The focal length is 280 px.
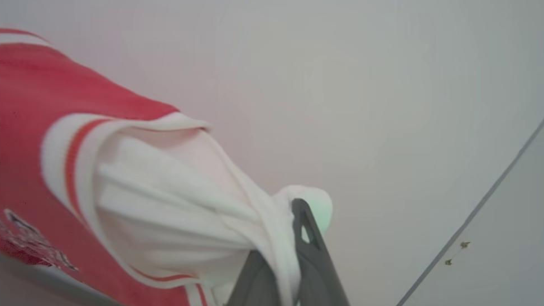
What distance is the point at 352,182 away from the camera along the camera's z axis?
32.1 cm

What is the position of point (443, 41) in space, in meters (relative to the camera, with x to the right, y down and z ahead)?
(0.204, -0.133, 0.318)

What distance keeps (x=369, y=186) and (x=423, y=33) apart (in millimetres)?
191

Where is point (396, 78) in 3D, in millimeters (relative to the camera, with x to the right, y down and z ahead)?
(127, -75, 276)

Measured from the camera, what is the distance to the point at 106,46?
0.285 metres

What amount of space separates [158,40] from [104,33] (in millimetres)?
55

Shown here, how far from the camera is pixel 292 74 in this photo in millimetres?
272

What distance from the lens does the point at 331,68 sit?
265 mm

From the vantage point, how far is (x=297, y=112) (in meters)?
0.286

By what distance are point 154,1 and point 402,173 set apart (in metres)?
0.317

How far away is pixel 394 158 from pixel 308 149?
0.317 ft

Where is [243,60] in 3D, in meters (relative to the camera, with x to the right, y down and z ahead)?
(-0.028, -0.090, 0.273)

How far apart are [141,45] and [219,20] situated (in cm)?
8.4

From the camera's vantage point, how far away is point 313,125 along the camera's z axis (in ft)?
0.949

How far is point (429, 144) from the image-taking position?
0.284 m

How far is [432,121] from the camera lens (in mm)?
277

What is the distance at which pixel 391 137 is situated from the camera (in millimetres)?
284

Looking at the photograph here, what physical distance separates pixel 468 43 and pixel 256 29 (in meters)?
0.259
